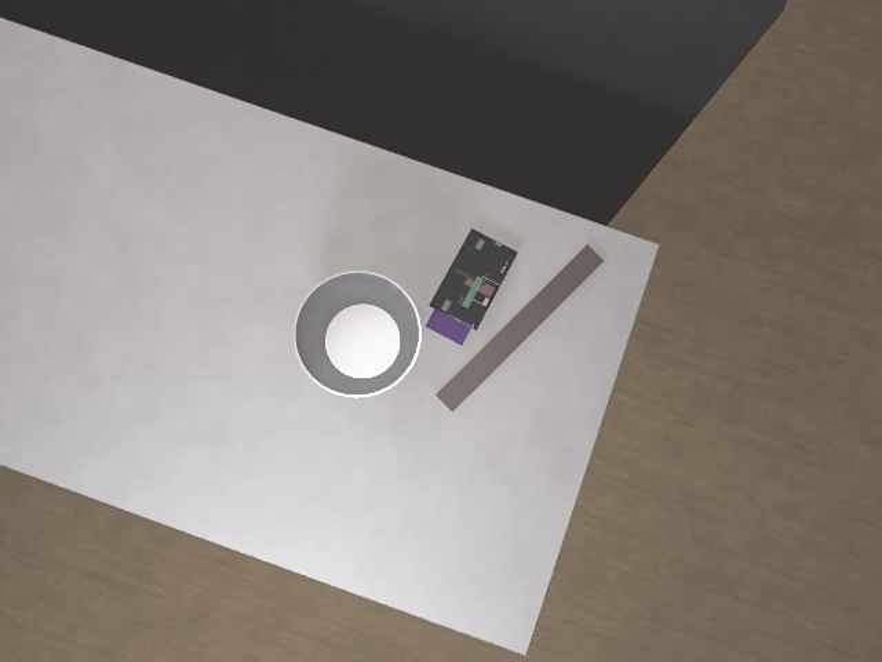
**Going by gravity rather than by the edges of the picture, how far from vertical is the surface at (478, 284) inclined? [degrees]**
81

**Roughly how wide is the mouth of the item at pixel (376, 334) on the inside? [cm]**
15.7

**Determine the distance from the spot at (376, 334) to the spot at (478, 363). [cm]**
14.5

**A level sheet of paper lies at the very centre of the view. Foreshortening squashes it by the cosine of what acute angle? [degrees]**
7

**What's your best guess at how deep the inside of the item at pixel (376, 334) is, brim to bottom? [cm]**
8.1

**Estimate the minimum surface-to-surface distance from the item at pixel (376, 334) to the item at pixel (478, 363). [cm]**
6.2

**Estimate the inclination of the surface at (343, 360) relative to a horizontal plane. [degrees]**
1

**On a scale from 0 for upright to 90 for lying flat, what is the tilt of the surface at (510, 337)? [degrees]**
90

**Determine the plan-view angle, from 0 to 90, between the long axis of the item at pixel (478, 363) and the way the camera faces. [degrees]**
41

